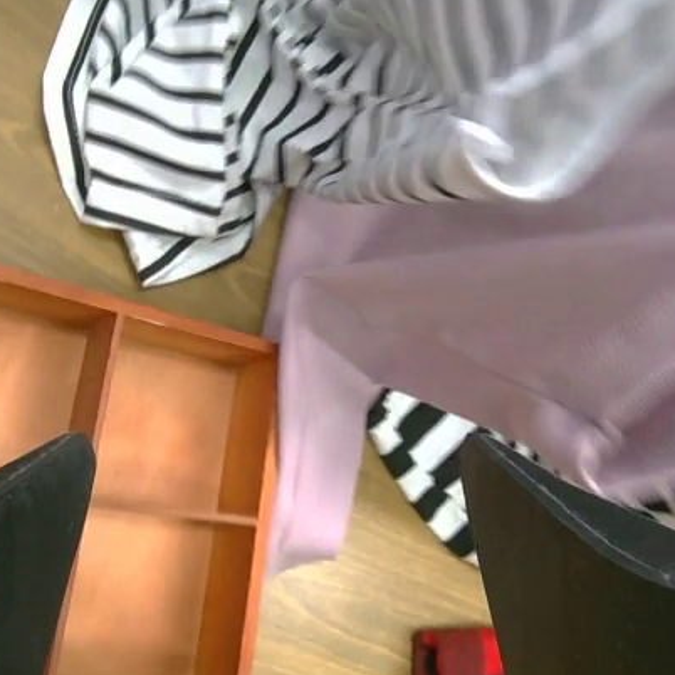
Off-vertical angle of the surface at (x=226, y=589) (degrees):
2
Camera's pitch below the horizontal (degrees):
52
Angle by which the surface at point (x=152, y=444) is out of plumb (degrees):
88
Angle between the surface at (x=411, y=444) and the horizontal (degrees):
6
